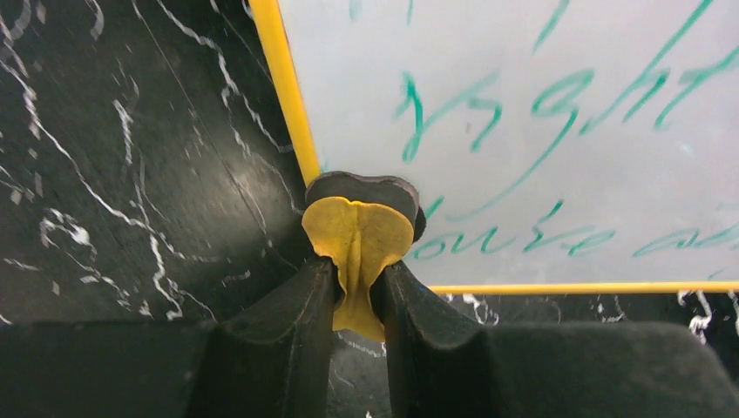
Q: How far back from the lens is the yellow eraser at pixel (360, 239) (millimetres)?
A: 120
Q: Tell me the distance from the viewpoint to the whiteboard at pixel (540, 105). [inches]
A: 4.1
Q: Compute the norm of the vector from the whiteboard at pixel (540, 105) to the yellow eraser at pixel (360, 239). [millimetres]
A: 65
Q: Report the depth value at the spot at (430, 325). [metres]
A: 0.077
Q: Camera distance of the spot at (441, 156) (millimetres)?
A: 118
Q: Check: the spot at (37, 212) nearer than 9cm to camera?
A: No
